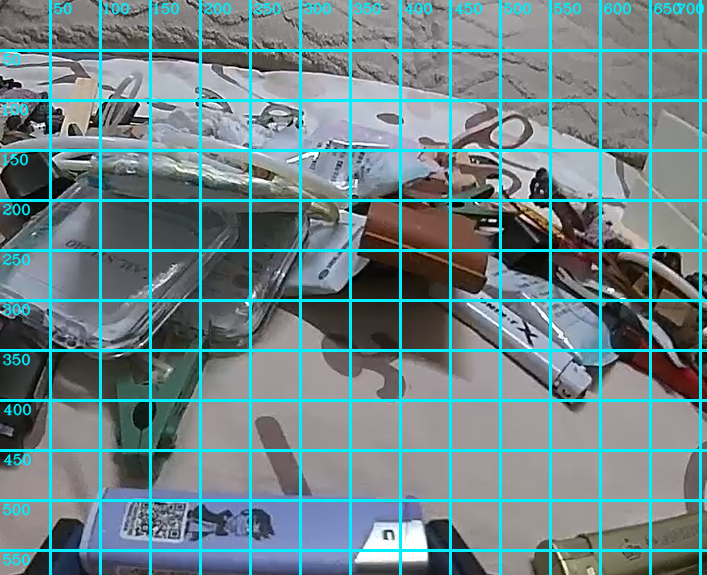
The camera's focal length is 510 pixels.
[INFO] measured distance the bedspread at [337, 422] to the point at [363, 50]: 25.7 inches.
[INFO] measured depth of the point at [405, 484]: 5.1 inches.
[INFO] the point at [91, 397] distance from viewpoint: 5.2 inches.
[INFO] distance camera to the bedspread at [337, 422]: 5.6 inches.
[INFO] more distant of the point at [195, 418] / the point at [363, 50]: The point at [363, 50].
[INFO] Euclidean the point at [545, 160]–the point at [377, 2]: 15.7 inches.
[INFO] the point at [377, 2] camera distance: 27.5 inches.
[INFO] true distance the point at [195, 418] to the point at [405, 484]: 2.4 inches.
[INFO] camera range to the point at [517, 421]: 6.5 inches.
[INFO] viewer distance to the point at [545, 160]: 19.1 inches.
